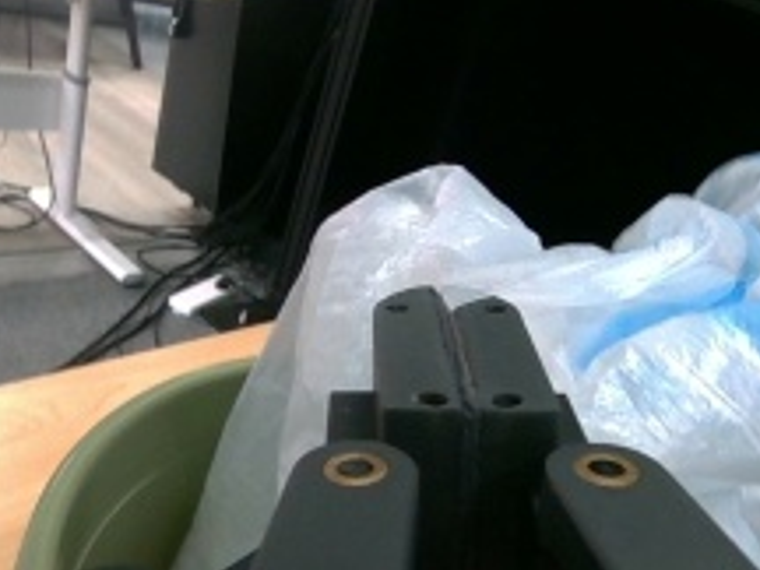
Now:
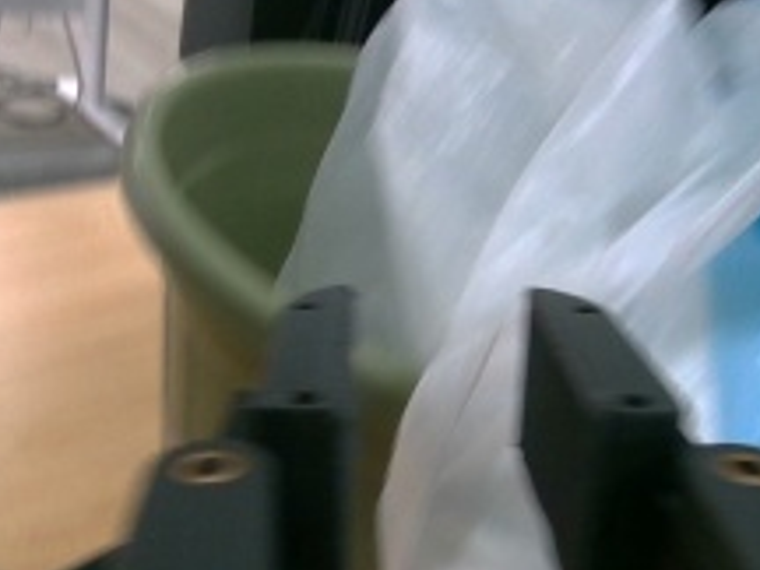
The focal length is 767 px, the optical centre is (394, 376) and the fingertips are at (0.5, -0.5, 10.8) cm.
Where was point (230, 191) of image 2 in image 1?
[145, 504]
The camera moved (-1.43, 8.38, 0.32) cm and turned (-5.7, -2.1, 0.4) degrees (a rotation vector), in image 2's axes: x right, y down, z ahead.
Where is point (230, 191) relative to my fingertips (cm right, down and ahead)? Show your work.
Match in image 1: (145, 504)
Lens distortion: small
Corrected for the turn = (145, 504) rotated by (5.7, 2.1, -0.4) degrees = (179, 427)
Shift in y = 427 - 191 = 236 px
Pixels from centre = 427 - 376 = 51 px
Depth = (focal length × move down - pixels from centre × move ahead) / shift = (767 × 8.38 - 51 × 0.32) / 236 = (6427.46 - 16.32) / 236 = 6411.14 / 236 = 27.2 cm
Right of the camera = (x - centre x) × depth / focal length = (230 - 394) × 27.2 / 767 = -5.8 cm
Down from the camera = (y - centre y) × depth / focal length = (191 - 376) × 27.2 / 767 = -6.6 cm
From the fingertips = (right, down, depth) - fingertips = (-5.8, -6.6, 27.2) - (0.5, -0.5, 10.8) = (-6.3, -6.1, 16.4) cm
Between the fingers? no
